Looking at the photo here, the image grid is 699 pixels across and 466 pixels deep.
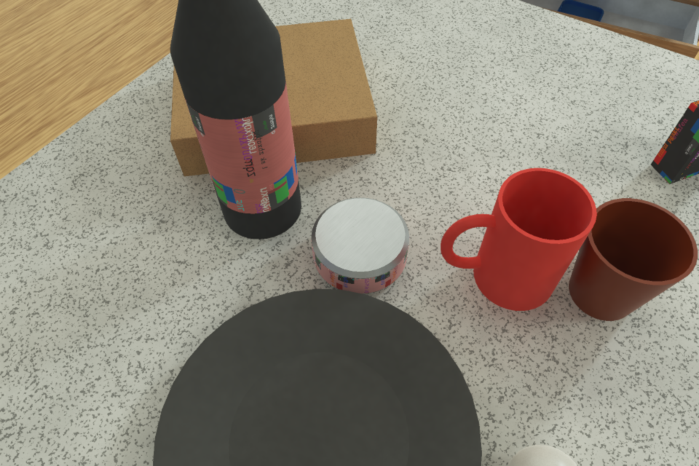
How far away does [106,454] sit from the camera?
1.312 feet

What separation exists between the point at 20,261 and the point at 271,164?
25.8cm

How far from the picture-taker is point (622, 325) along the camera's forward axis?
456 millimetres

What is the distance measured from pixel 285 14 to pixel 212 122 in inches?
15.10

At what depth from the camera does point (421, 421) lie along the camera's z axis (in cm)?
40.4

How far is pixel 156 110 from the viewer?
61.0 cm

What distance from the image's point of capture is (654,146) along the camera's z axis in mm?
573

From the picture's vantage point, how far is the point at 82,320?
46.3cm

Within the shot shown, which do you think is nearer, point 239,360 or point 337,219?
point 239,360

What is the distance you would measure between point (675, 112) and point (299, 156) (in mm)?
417

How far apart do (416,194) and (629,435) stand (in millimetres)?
270

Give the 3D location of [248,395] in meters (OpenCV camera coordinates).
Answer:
(-0.078, 0.125, 0.420)

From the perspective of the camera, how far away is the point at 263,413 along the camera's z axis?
41.2 cm

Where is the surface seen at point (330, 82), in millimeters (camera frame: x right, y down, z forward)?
(-19, -153, 556)

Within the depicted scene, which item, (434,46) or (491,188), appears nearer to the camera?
(491,188)

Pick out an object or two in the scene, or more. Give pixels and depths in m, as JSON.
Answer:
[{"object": "cup", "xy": [633, 251], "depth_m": 0.459}]

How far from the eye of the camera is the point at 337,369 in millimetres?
432
